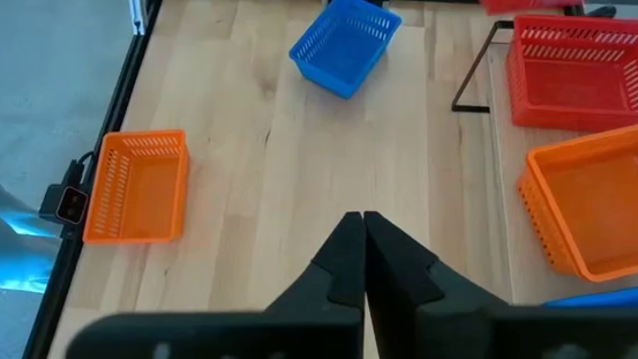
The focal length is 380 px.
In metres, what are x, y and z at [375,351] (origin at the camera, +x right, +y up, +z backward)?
(0.070, -0.213, -0.461)

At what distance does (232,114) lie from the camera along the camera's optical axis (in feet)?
1.902

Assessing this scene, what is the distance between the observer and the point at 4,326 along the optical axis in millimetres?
1237

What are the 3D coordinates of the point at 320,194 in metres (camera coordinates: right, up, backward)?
(0.002, -0.021, -0.532)

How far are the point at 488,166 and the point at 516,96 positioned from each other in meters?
0.185

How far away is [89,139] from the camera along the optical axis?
1.472 meters

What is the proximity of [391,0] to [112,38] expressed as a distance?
1498mm

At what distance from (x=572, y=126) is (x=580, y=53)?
103mm

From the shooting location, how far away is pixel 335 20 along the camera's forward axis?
60.1cm

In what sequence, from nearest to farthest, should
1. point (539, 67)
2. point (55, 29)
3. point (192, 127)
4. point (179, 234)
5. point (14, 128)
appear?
1. point (539, 67)
2. point (179, 234)
3. point (192, 127)
4. point (14, 128)
5. point (55, 29)

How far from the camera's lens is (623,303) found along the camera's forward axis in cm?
29.1

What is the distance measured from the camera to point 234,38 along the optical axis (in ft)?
2.067

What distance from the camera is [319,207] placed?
526mm

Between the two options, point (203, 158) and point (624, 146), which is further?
point (203, 158)

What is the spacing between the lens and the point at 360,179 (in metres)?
0.538

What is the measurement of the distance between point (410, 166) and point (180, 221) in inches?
13.15

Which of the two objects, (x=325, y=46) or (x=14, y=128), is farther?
(x=14, y=128)

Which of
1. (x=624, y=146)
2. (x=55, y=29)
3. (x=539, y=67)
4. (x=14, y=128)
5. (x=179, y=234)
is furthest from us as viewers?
(x=55, y=29)

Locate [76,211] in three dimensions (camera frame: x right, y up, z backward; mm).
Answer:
(-331, -44, -503)

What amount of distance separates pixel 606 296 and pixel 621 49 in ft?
0.903

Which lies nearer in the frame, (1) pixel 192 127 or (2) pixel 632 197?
(2) pixel 632 197

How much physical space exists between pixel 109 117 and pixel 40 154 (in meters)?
1.178

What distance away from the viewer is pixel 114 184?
20.26 inches
